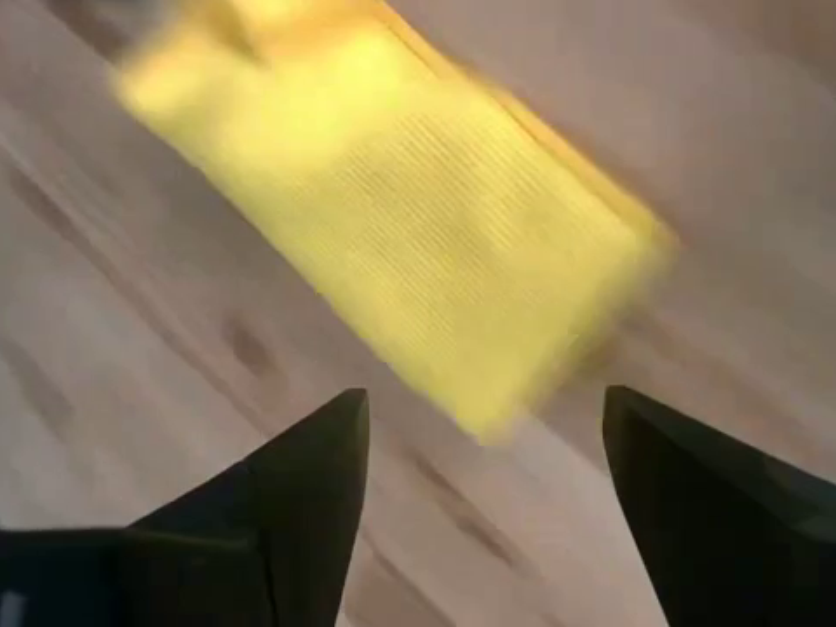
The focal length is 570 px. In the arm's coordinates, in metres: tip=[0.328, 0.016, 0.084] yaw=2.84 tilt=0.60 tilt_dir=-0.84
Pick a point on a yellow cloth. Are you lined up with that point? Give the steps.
Yellow cloth: pixel (472, 244)
Spot straight below the gripper: (607, 358)
Offset right in the picture ≈ -0.042 m
Offset up in the picture ≈ 0.038 m
Picture right, in the arm's axes = (cos(yaw), sin(yaw)) = (cos(2.84), sin(2.84)) = (-0.955, 0.297)
Picture up, in the arm's axes = (-sin(yaw), cos(yaw)) = (-0.297, -0.955)
Move = offset right * picture right + offset up * picture up = -0.042 * (-0.955, 0.297) + 0.038 * (-0.297, -0.955) = (0.029, -0.049) m
Goal = tip + move = (0.328, 0.016) + (0.029, -0.049) = (0.357, -0.033) m
Distance to move = sqrt(0.029^2 + (-0.049)^2) = 0.057 m
Lined up (within 0.02 m)? 0.057 >= 0.02, so no
